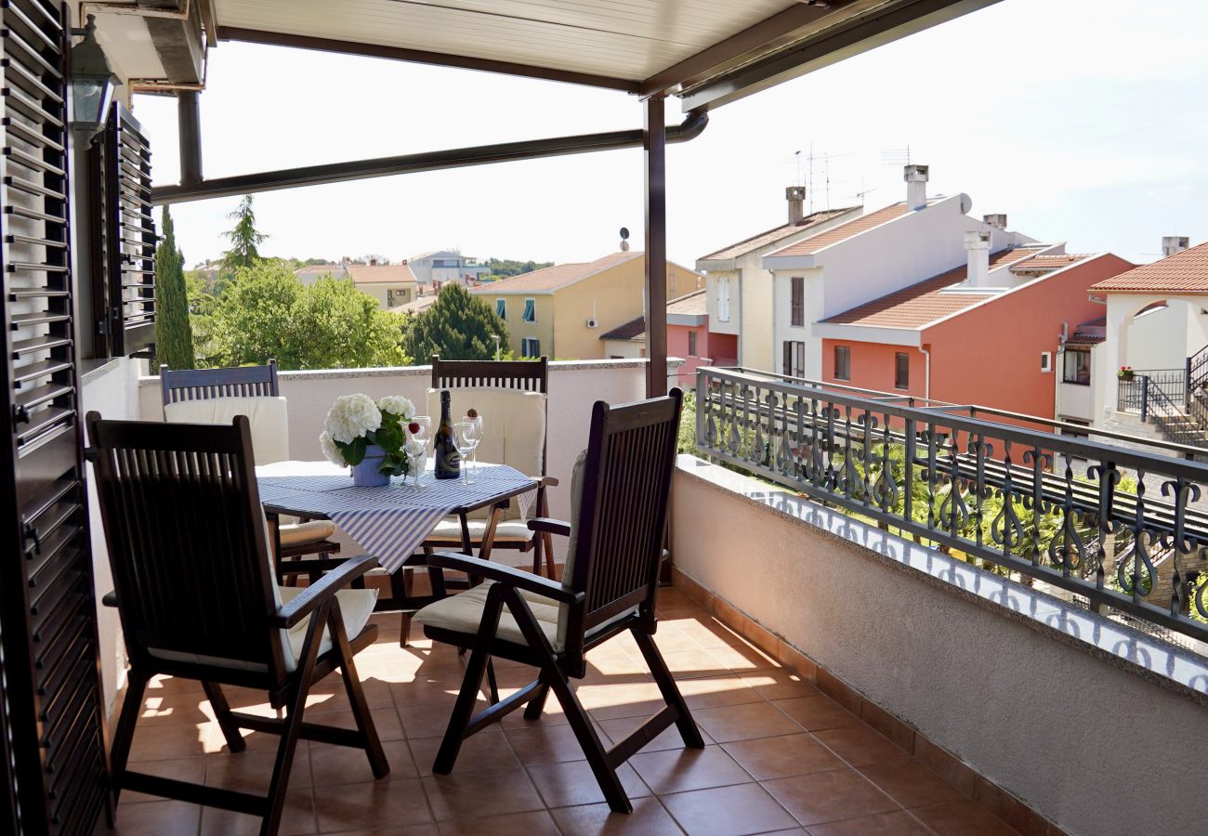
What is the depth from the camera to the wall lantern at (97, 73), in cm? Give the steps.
Opposite edges: (89, 15), (89, 146)
Real size across the line of sight ≈ 33.2 cm
Size in the image = 146 - 15 = 131 px
Focal length ≈ 1100 px
Distance from the camera = focal length * real size / size in the image = 1100 * 33.2 / 131 = 278.8 cm
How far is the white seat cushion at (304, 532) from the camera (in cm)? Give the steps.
Opposite edges: (279, 536), (336, 528)
Real size across the line of sight ≈ 22.3 cm
Size in the image = sqrt((336 - 279)^2 + (536 - 528)^2) = 58 px
Distance from the camera = focal length * real size / size in the image = 1100 * 22.3 / 58 = 422.9 cm
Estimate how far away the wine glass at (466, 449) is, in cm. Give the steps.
Opposite edges: (464, 415), (464, 483)
Real size across the line of sight ≈ 22.8 cm
Size in the image = 483 - 415 = 68 px
Distance from the camera = focal length * real size / size in the image = 1100 * 22.8 / 68 = 368.8 cm
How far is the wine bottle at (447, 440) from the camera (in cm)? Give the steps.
Opposite edges: (447, 390), (447, 479)
Real size across the line of sight ≈ 30.5 cm
Size in the image = 479 - 390 = 89 px
Distance from the camera = focal length * real size / size in the image = 1100 * 30.5 / 89 = 377.0 cm
